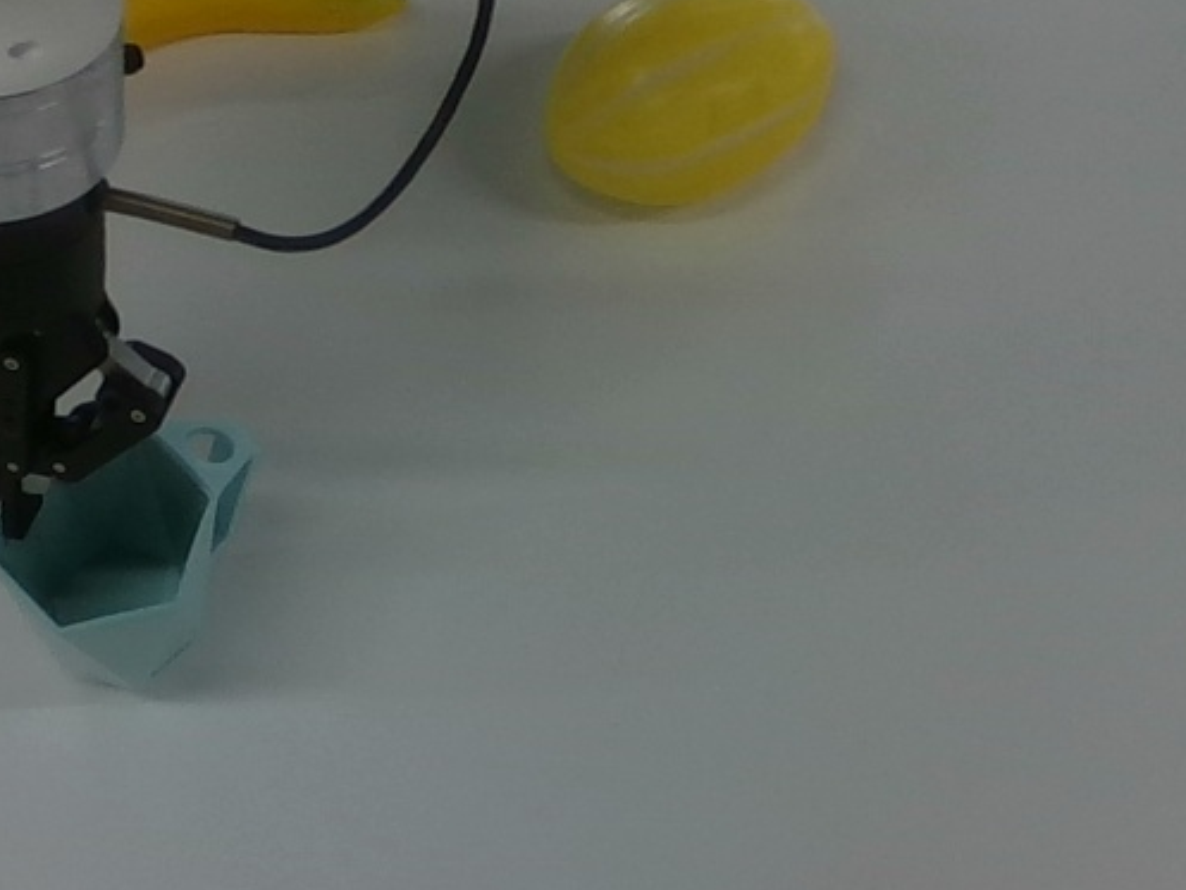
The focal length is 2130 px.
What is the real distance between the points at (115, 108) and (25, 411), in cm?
12.9
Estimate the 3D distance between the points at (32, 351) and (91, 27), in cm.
14.0
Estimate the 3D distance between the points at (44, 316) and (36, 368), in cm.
4.2
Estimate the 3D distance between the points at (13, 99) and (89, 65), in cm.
2.6
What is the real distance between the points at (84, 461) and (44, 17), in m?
0.196
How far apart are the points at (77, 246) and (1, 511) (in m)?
0.156
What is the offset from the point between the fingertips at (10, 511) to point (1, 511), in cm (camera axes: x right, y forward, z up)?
-0.2, -0.6, 0.0
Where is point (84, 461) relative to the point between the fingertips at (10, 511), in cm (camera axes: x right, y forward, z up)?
3.6, -5.5, 1.8
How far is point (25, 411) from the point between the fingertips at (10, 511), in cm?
8.3
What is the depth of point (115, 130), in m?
0.641
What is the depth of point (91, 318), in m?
0.694
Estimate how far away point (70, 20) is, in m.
0.592
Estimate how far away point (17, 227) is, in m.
0.645
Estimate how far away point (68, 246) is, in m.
0.659
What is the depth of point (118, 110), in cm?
63.9
